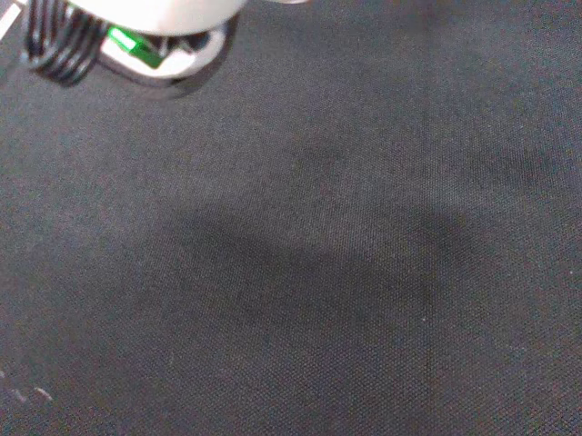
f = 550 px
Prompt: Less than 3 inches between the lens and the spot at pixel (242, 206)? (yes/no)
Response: No

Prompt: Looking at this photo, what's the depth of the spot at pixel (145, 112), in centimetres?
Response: 21.2

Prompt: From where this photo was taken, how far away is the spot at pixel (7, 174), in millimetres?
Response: 200

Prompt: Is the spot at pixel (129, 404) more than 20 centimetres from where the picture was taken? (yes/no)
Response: No

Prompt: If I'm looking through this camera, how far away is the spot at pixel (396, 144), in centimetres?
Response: 19.2

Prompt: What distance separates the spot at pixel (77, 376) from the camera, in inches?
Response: 6.1

